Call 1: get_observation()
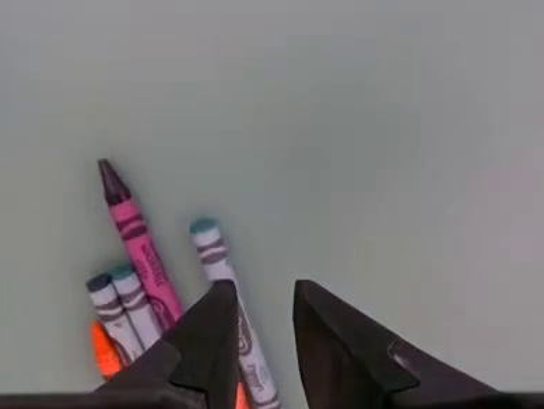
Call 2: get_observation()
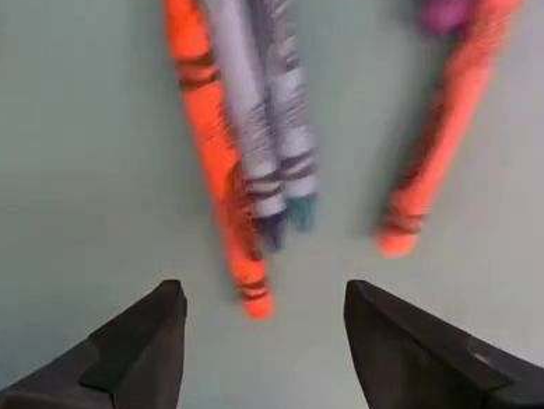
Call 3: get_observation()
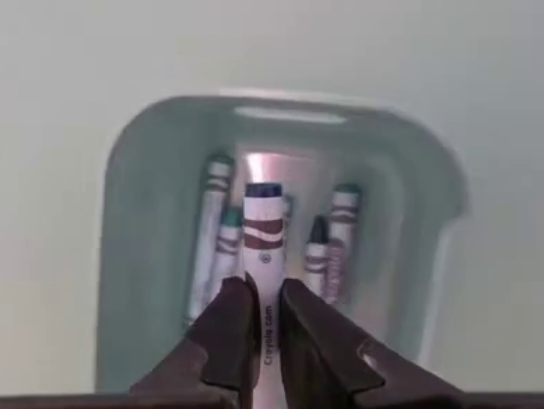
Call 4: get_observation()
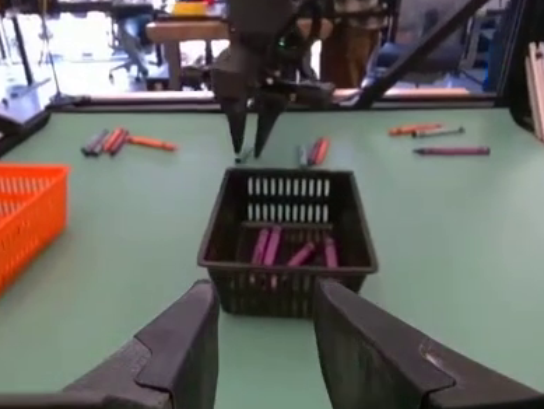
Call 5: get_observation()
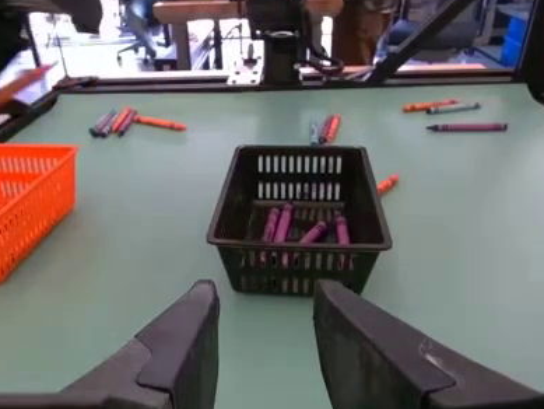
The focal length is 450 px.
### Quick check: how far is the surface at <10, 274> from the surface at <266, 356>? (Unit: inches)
8.5

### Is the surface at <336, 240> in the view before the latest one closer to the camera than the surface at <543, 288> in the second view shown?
No

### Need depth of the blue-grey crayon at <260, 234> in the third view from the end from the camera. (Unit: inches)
4.0

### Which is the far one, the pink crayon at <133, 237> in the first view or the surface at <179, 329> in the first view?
pink crayon at <133, 237> in the first view

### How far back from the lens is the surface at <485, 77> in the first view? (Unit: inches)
6.5

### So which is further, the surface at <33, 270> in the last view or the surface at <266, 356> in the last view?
surface at <33, 270> in the last view

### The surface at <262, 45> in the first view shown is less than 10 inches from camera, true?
Yes

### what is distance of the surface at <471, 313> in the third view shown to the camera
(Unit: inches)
7.3

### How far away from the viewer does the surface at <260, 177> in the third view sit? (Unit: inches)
7.6

